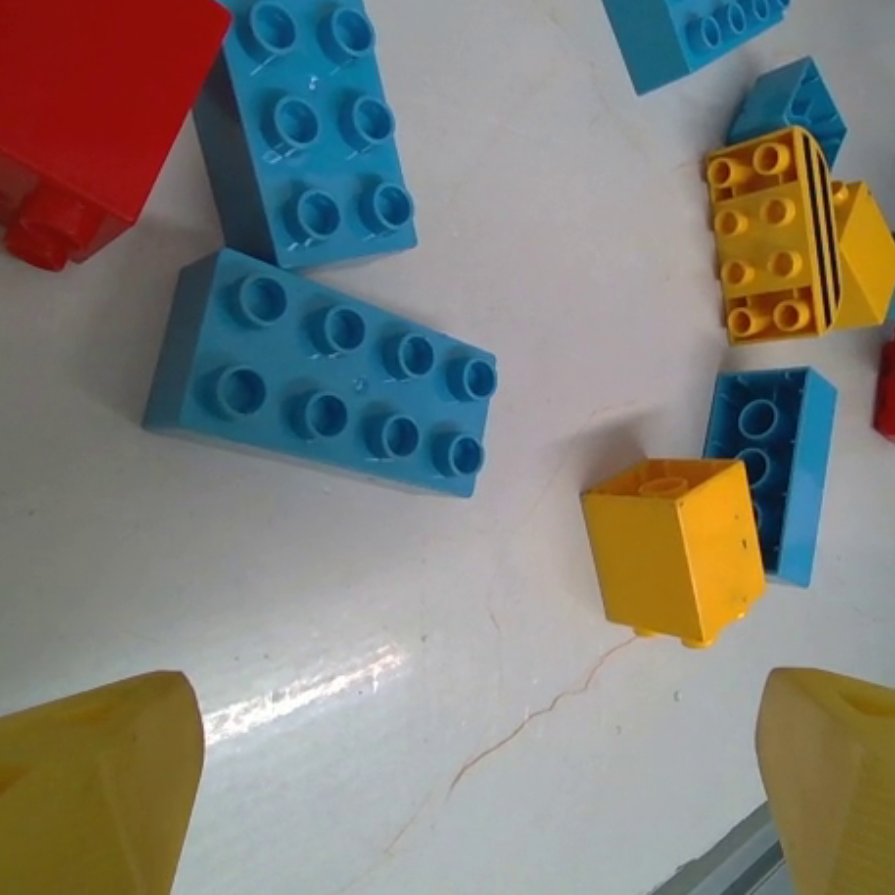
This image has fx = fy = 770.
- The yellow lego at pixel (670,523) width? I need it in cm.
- 4 cm.
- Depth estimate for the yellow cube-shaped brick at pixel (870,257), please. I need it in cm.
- 26 cm.
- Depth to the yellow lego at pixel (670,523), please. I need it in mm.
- 189 mm.
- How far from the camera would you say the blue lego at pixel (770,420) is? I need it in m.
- 0.24 m.
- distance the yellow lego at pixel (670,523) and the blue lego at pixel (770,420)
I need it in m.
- 0.07 m.
